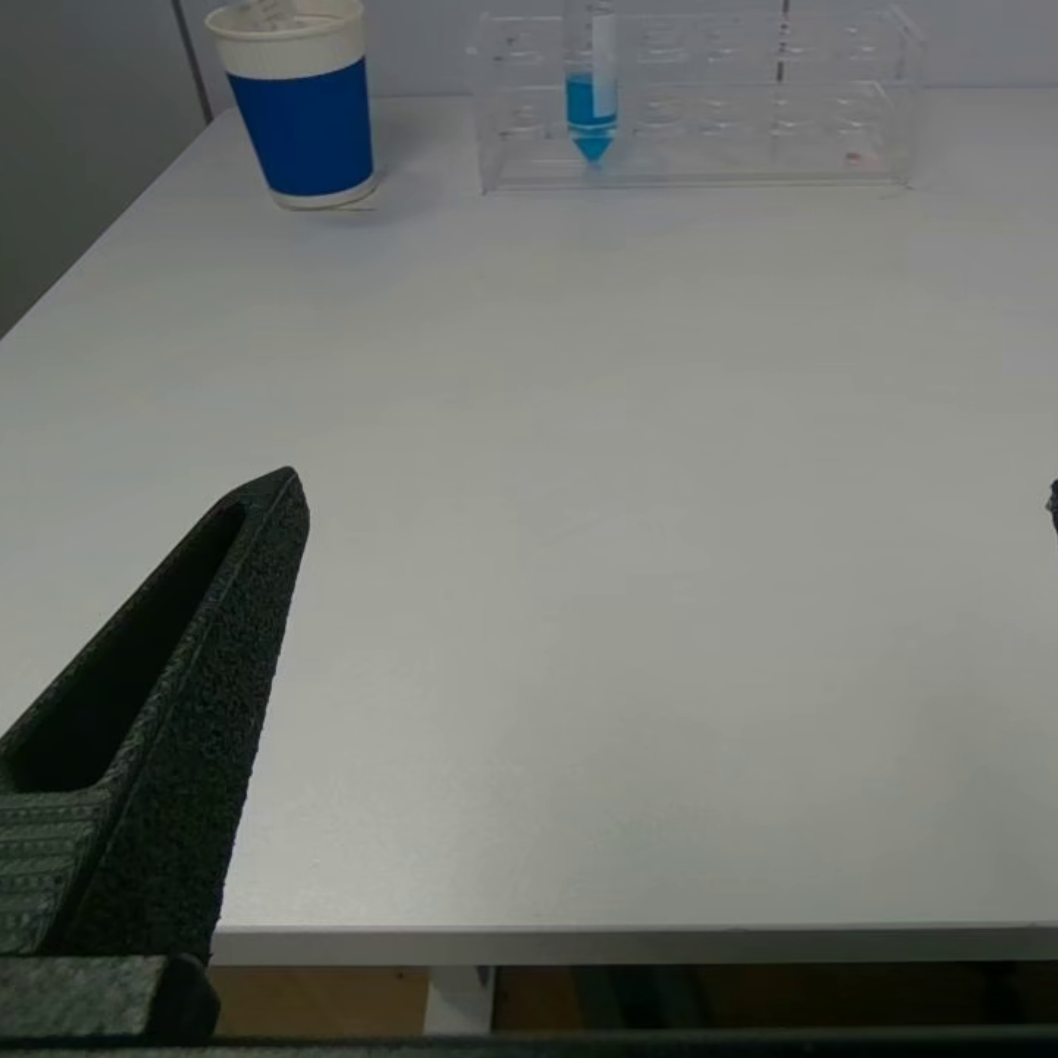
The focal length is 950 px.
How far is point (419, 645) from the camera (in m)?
0.283
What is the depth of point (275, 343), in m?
0.416
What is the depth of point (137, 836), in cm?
7.6
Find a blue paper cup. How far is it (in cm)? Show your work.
Location: (290, 93)
Edge pixels: (238, 108), (367, 98)
Size in pixels = sqrt((367 - 238)**2 + (108 - 98)**2) = 129 px
True size ~ 6.6 cm
Depth = focal length * true size / size in pixels = 950 * 6.6 / 129 = 48.6 cm
